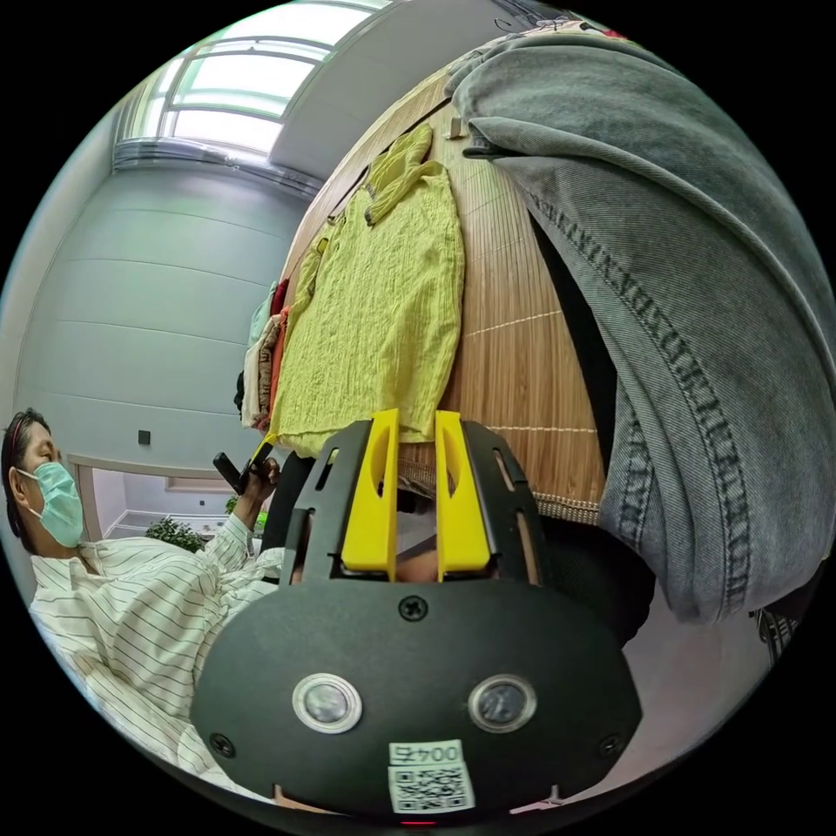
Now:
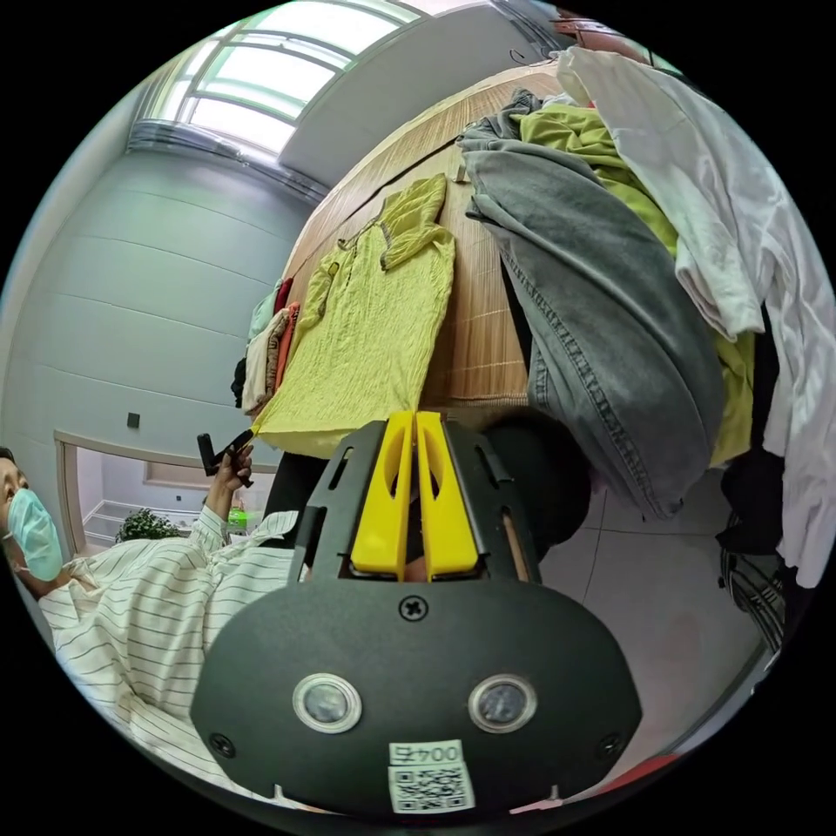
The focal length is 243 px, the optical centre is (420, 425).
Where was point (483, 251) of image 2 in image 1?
[498, 214]
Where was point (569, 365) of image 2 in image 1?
[705, 480]
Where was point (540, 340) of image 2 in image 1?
[640, 395]
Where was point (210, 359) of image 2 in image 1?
[215, 369]
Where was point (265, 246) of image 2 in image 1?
[263, 247]
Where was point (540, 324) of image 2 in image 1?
[643, 360]
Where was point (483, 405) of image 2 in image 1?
hidden
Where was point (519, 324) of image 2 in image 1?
[584, 345]
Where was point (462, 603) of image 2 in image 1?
on the gripper
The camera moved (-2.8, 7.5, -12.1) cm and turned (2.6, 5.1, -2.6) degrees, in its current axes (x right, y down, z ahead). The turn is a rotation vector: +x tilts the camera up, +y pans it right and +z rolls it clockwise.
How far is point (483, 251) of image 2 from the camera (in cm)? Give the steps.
Same point in image 1: (498, 214)
Lens distortion: too large to triangulate
Depth: about 29.1 cm
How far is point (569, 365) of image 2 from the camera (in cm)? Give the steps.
Same point in image 1: (705, 480)
Lens distortion: too large to triangulate
Depth: about 17.5 cm
